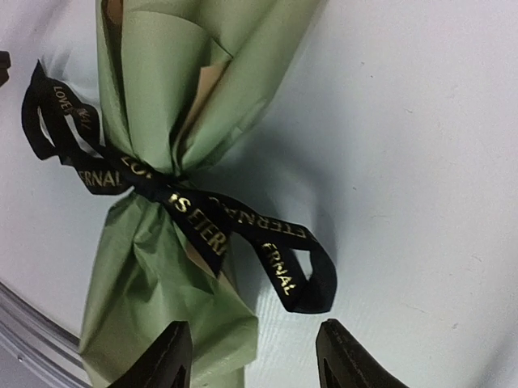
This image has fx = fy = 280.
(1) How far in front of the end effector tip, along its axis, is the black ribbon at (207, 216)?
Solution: Looks like 72 mm.
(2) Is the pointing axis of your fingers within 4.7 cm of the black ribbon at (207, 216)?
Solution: Yep.
